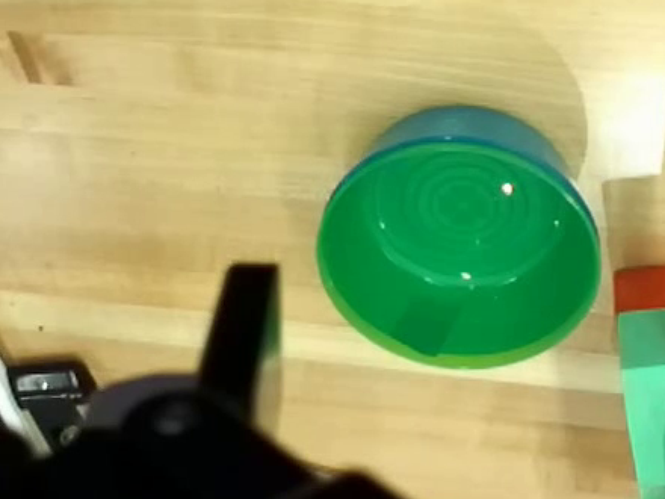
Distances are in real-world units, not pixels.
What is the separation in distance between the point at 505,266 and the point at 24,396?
0.284 meters

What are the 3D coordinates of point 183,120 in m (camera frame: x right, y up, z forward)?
(-0.068, 0.060, 0.509)

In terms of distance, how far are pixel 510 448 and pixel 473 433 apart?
0.074 ft

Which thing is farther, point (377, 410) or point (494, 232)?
point (377, 410)

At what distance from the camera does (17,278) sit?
1.931 feet

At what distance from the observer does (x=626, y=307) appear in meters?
0.505

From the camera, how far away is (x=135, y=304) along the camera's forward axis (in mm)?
586

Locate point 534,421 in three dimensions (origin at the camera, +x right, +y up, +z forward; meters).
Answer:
(0.108, -0.091, 0.593)

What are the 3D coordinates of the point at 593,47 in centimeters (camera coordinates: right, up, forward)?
(10.8, 8.4, 45.1)

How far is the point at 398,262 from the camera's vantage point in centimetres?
51.9

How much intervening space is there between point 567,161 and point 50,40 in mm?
236

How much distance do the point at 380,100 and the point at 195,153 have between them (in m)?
0.094

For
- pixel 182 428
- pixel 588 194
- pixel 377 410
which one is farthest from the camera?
pixel 377 410

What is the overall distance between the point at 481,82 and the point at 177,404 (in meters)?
0.374

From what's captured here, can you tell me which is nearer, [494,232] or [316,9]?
[316,9]

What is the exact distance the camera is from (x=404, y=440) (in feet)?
2.030

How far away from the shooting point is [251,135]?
0.508 metres

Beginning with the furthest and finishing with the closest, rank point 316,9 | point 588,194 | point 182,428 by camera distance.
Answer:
1. point 588,194
2. point 316,9
3. point 182,428

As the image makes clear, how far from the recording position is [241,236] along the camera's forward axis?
0.547 metres

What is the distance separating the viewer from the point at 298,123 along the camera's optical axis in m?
0.500

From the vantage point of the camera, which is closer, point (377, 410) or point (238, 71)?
point (238, 71)

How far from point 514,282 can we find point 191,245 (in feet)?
0.533

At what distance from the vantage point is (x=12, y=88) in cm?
51.4
